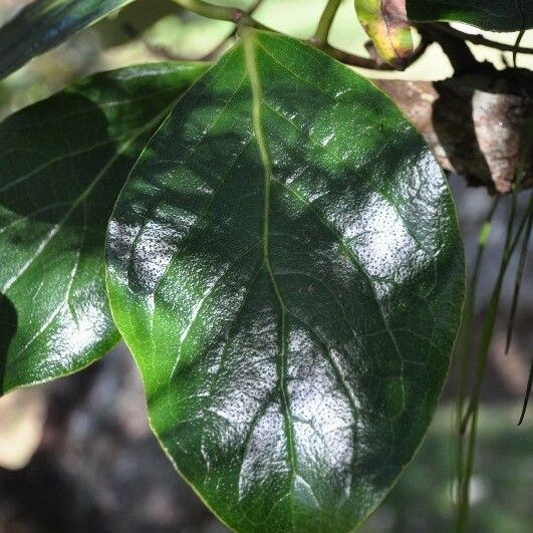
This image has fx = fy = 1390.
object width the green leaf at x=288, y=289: 7.2 cm
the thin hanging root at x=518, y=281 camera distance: 31.8 cm
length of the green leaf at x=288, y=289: 10.2 cm
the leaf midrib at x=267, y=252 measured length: 10.7 cm
